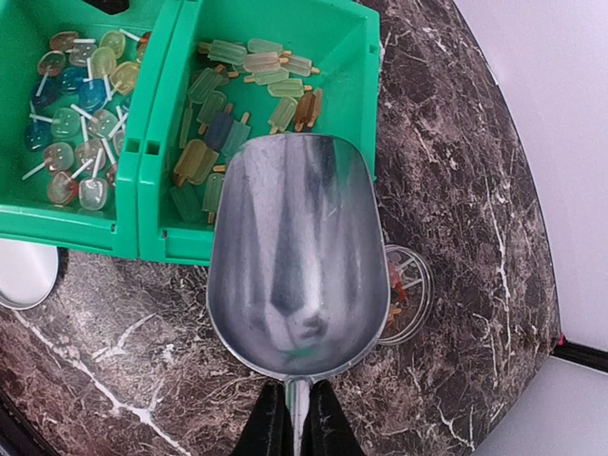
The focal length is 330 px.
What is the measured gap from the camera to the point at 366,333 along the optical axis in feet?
0.297

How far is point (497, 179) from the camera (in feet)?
1.255

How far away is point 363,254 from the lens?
10.1cm

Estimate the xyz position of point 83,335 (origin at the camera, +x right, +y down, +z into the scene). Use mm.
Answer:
(-177, 90, 222)

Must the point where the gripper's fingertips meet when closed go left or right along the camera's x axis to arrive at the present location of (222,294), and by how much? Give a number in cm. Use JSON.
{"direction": "left", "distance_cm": 2.2}

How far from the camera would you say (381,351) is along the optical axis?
12.63 inches

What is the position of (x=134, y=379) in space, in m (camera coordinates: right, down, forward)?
(-0.139, 0.130, 0.237)

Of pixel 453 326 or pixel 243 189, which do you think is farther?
pixel 453 326

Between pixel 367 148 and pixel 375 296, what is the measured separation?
0.110m

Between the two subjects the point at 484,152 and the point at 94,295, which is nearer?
the point at 94,295

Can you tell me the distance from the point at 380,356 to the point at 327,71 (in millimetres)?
280

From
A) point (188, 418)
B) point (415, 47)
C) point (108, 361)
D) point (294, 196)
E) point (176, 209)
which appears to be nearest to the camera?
point (294, 196)

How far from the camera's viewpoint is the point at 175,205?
0.680 feet

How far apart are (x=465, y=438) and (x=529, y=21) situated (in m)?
0.624

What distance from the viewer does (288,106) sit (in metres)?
0.234

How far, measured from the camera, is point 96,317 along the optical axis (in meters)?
0.227

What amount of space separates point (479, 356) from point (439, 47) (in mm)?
420

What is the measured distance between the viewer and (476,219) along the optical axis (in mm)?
367

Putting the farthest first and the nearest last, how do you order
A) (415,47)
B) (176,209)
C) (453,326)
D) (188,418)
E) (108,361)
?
(453,326)
(415,47)
(188,418)
(108,361)
(176,209)

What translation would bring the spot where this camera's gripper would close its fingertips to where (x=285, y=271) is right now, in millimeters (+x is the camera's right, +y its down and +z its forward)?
(-3, -39, 4)

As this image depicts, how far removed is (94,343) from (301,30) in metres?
0.293

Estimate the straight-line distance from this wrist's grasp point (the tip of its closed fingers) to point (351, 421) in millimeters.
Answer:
279

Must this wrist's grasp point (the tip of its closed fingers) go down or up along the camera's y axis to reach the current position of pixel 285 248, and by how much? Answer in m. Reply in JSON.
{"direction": "up", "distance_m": 0.046}

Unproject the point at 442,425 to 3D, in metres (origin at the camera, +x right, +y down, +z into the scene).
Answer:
(0.205, 0.273, 0.365)

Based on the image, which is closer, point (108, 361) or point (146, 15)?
point (146, 15)

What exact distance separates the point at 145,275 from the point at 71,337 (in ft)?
0.292

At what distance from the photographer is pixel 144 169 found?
0.135 meters
